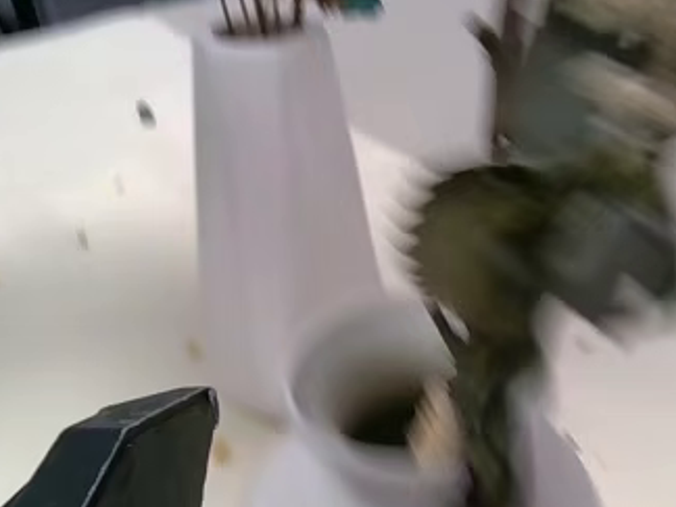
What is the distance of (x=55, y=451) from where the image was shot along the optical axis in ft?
0.243

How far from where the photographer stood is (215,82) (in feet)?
0.896

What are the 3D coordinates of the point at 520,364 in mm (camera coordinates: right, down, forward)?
(30, 18, 134)

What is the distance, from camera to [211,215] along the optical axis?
294 mm

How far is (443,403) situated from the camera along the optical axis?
14.2cm

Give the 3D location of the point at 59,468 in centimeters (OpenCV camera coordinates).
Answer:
(-2.4, 1.9, 7.1)

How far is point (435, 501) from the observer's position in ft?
0.439

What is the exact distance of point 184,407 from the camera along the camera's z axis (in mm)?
92

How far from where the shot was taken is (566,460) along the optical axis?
0.161 m

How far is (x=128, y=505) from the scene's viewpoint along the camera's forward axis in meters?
0.072

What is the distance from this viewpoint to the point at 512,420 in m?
0.138

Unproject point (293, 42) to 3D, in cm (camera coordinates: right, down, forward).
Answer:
(-1.3, -6.5, 26.6)
